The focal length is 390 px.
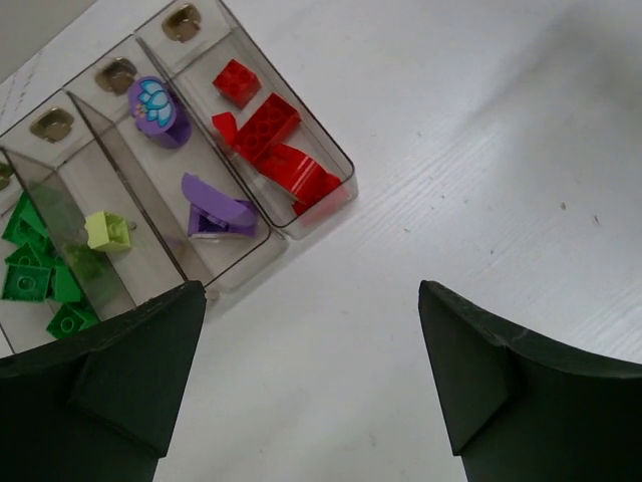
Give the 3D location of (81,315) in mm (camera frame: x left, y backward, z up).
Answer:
(220, -353, -63)

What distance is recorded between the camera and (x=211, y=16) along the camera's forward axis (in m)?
0.375

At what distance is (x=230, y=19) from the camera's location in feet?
1.182

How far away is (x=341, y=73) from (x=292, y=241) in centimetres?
16.9

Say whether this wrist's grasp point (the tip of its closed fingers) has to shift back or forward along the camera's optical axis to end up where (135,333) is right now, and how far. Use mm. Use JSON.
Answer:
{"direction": "back", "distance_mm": 53}

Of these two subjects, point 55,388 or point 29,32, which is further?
point 29,32

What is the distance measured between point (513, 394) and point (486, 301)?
27.1 cm

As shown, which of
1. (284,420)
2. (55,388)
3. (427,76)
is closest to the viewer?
(55,388)

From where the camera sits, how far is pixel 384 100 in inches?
14.39

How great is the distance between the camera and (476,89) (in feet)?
1.161

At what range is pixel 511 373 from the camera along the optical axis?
2.98 inches

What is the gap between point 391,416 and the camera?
0.324 meters

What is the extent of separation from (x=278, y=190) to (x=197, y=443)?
238 mm

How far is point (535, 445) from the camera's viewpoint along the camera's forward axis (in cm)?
6.9

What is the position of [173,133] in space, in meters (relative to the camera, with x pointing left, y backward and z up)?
(0.142, -0.369, 0.107)

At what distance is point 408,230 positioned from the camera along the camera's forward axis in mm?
344

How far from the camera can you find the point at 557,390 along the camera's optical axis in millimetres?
61

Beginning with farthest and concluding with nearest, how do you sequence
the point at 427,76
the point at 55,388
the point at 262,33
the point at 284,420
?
the point at 262,33 → the point at 427,76 → the point at 284,420 → the point at 55,388

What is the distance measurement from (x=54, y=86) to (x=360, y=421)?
0.469 meters

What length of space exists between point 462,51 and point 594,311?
25.4cm

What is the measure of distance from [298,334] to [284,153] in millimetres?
156

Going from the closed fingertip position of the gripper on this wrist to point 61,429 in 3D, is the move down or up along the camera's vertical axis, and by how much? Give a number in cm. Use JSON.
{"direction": "down", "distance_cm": 1.7}

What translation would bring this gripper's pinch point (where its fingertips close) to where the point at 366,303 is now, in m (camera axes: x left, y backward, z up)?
(-0.043, -0.191, -0.033)

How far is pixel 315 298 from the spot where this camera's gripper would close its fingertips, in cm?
20.1

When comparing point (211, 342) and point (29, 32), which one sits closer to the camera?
point (211, 342)

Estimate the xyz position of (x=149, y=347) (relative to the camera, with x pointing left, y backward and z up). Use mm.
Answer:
(47, -105, -27)

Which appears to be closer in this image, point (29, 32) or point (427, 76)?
point (427, 76)
